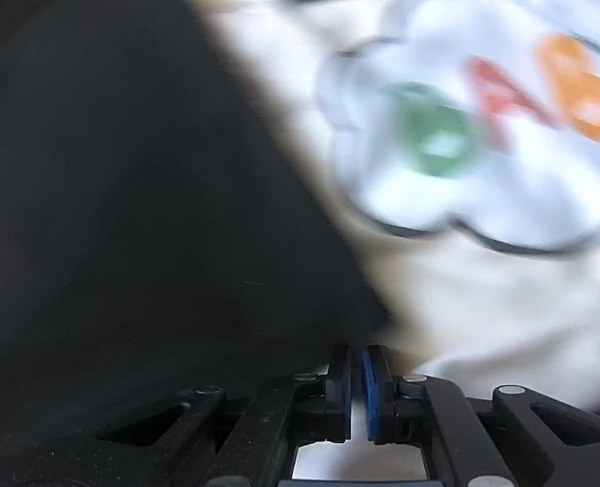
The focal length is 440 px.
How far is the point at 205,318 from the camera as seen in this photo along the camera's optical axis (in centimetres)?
17.6

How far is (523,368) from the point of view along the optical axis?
13.0 cm

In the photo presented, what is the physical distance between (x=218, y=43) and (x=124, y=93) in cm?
5.6

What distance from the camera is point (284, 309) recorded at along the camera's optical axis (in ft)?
0.541

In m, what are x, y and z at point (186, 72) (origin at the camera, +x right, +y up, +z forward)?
(-0.057, 0.081, 0.200)

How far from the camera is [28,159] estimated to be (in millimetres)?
224

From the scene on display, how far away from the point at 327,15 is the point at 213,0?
0.075 m

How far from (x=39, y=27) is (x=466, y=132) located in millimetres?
293

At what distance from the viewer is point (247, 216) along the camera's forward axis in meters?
0.180

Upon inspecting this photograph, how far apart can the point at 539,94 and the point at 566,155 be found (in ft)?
0.097

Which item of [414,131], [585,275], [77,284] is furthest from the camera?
[77,284]

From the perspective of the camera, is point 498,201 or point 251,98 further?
point 251,98

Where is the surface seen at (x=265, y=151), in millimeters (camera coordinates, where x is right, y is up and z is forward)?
(-15, 38, 182)

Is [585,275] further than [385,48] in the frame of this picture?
No

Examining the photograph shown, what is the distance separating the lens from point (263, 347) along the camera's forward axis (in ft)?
0.511

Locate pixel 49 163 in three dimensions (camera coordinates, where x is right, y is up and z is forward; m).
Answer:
(-0.140, 0.044, 0.217)

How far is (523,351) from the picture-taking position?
133 mm

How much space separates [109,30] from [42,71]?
0.183ft

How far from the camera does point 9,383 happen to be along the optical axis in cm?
20.0

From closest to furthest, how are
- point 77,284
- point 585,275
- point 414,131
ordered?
point 585,275, point 414,131, point 77,284

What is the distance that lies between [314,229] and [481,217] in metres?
0.063

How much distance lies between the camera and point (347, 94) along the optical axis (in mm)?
175

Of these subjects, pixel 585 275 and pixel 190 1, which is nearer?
pixel 585 275
